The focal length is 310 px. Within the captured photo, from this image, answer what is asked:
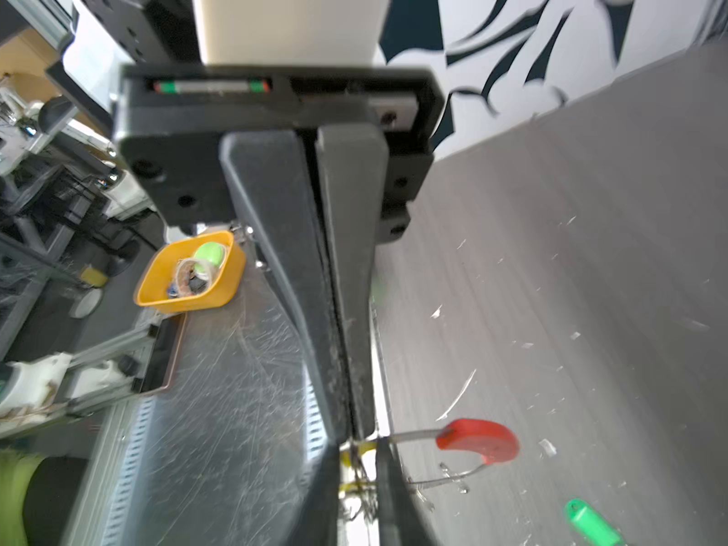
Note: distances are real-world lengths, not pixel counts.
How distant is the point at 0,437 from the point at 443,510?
0.944 meters

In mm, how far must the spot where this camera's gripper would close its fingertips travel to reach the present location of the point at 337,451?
13

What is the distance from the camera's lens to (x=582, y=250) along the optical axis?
1.469ft

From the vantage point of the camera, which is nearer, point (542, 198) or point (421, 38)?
point (542, 198)

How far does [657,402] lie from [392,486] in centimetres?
41.5

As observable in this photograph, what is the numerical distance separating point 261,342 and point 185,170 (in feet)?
1.716

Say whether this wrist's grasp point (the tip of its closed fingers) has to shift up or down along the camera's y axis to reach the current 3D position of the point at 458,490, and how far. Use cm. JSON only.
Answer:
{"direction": "down", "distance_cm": 18.7}

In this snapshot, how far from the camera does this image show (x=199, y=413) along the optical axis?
0.535 metres

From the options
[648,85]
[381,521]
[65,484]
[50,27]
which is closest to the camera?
[381,521]

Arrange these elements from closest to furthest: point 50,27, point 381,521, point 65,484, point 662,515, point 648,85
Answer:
point 381,521 → point 662,515 → point 50,27 → point 648,85 → point 65,484

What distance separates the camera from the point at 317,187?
0.287ft

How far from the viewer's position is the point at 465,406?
1.308 ft

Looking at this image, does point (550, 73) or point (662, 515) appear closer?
point (662, 515)

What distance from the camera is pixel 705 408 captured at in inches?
12.57

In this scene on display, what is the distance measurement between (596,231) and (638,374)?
7.69 inches

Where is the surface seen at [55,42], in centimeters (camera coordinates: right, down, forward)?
(-47.0, -32.9, 46.1)

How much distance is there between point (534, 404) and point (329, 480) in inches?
15.03

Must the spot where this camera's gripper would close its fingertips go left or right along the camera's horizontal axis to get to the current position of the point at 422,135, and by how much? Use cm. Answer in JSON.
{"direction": "right", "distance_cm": 2.4}

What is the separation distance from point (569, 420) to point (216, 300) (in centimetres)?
62.3

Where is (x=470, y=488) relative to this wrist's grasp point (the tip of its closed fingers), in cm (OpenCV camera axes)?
(12.5, 18.2, 25.9)

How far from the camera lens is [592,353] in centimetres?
37.9

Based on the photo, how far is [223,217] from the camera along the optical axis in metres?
0.119

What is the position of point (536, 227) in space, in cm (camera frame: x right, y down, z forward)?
(27.3, -6.7, 49.2)

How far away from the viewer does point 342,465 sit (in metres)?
0.089

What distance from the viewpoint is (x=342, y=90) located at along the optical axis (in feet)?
0.321

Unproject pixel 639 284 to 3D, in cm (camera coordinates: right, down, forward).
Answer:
(35.4, 1.4, 39.9)

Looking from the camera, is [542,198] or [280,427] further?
[542,198]
